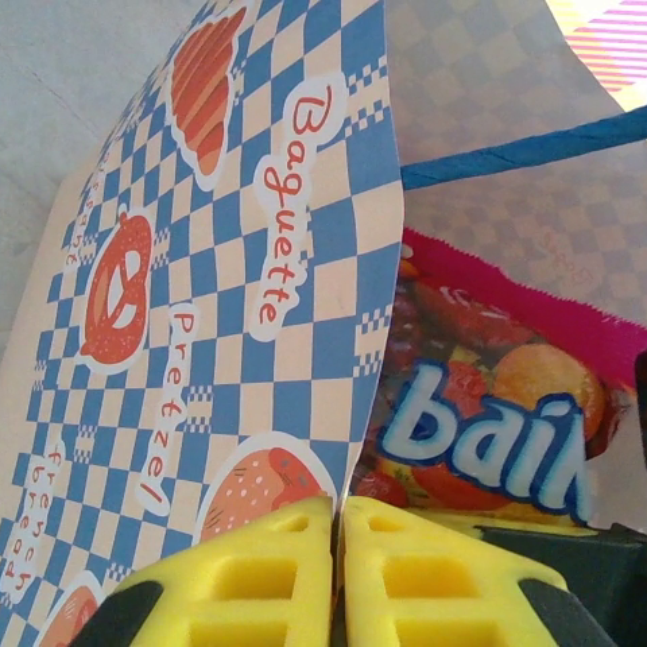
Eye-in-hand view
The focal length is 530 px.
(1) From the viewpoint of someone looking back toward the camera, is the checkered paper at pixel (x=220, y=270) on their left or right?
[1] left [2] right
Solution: 2
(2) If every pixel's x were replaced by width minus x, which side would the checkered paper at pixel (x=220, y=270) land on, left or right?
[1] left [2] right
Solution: 2
